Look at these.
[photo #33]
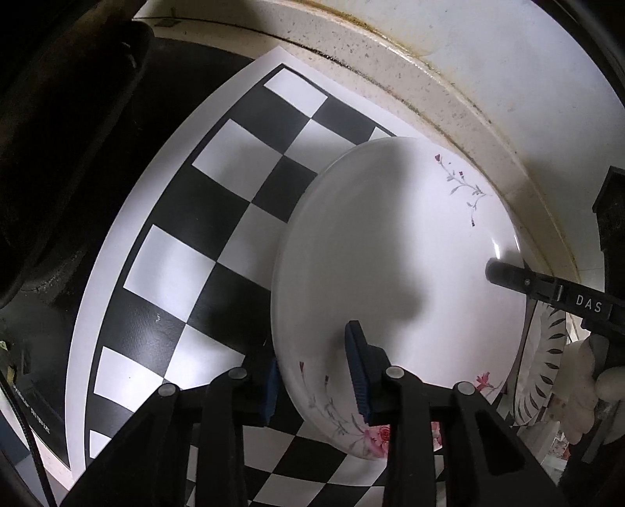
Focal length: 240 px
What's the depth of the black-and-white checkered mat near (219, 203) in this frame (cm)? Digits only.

13.0

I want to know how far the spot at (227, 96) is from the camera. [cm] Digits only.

12.4

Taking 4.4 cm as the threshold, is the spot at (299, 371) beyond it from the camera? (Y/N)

Y.

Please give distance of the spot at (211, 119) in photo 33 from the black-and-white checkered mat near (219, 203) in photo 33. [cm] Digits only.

5.7

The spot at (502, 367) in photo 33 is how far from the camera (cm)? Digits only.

13.2

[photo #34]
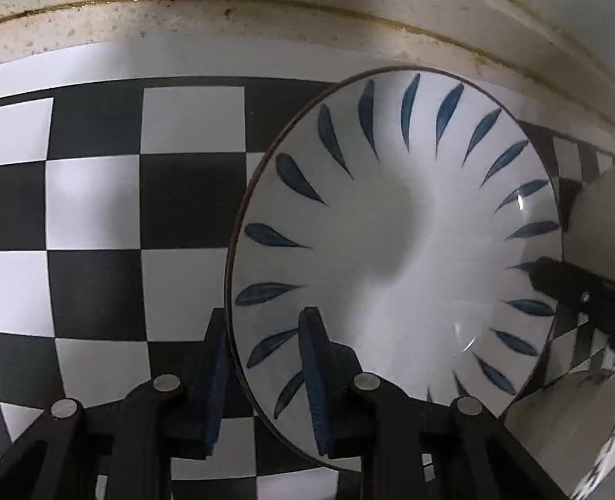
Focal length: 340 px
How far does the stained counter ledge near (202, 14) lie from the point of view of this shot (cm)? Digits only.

12.1

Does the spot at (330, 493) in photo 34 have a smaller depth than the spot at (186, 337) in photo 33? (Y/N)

N.

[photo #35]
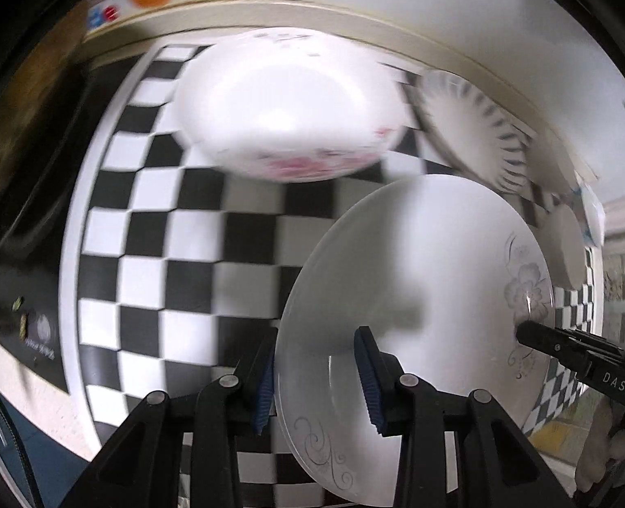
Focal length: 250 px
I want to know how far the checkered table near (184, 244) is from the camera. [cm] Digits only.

15.9

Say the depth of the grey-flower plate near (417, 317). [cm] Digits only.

12.6

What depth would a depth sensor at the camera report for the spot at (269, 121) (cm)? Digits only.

18.6

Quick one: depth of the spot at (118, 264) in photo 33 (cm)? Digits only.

10.2

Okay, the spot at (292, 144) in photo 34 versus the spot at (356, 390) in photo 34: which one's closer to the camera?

spot at (356, 390) in photo 34

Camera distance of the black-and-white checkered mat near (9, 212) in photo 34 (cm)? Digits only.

10.3

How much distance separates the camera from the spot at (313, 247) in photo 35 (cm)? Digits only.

17.4

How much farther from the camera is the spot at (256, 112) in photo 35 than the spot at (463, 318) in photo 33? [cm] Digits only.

3.8

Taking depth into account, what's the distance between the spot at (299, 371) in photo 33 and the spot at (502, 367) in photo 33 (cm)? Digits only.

16.1

